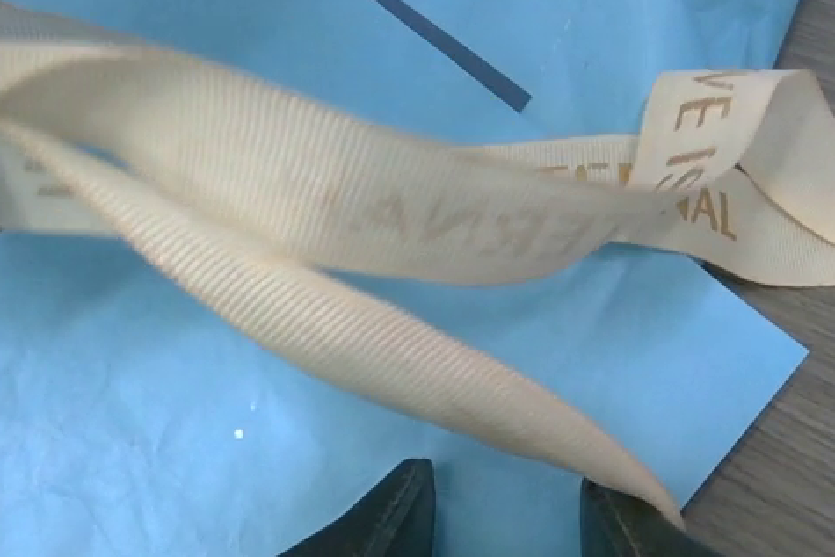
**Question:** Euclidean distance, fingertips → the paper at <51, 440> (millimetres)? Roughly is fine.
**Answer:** 85 millimeters

